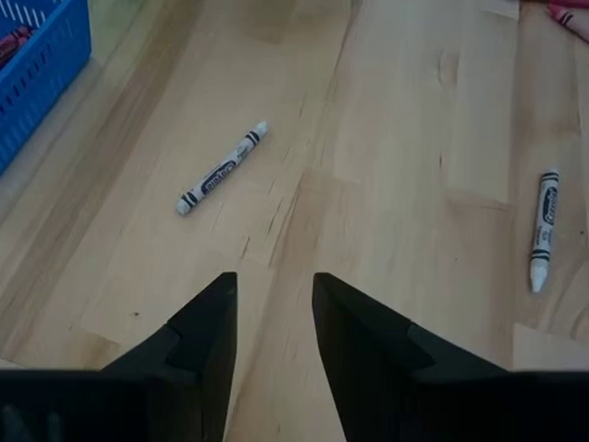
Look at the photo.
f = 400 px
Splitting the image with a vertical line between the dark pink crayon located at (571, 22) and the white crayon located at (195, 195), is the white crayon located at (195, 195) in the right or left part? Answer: left
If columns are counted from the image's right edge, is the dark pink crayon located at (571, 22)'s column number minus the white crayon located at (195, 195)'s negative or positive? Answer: negative
